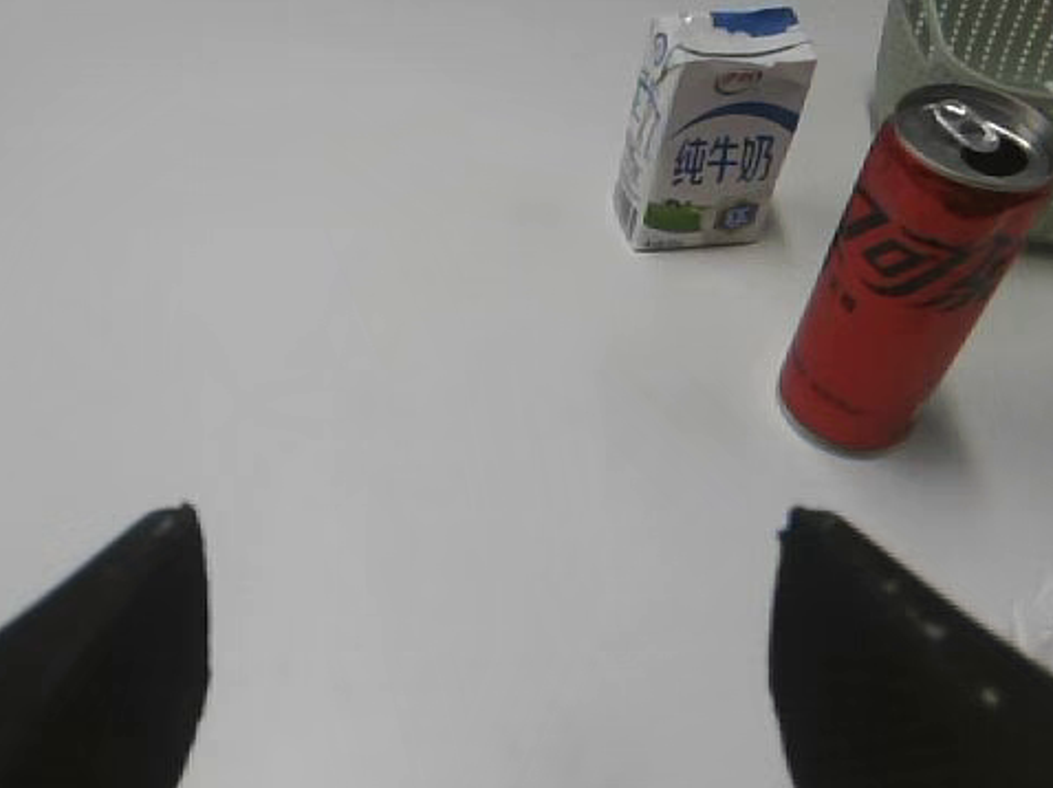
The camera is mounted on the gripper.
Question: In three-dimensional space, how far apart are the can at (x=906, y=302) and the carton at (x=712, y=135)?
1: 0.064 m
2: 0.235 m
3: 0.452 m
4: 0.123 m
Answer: 4

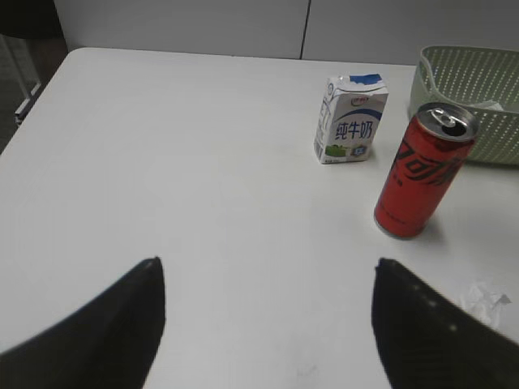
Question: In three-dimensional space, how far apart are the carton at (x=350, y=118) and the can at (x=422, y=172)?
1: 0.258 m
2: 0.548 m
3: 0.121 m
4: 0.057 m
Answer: 3

